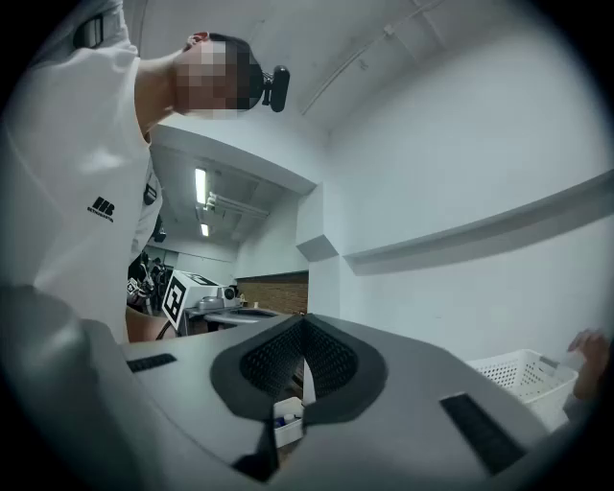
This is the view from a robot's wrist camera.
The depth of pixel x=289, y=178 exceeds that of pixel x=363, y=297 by 0.2 m.
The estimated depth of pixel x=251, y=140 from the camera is 1.0 m.
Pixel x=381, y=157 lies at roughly 1.0 m from the camera.
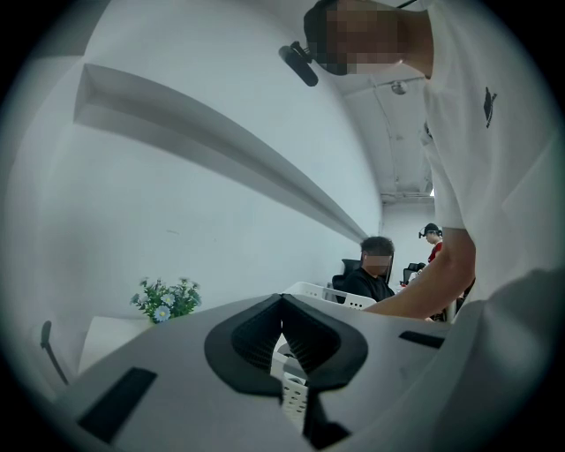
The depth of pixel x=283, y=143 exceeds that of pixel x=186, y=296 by 0.3 m.
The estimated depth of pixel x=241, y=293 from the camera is 0.6 m.
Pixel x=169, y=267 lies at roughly 0.4 m from the camera.
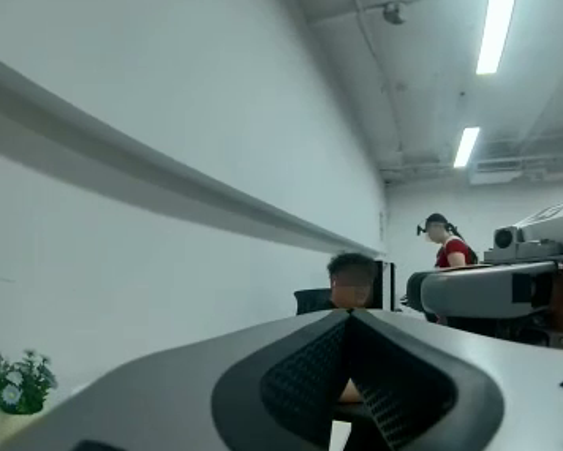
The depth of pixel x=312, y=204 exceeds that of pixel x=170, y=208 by 0.7 m.
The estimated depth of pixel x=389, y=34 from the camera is 1.7 m.
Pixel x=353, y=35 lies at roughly 1.7 m from the camera.
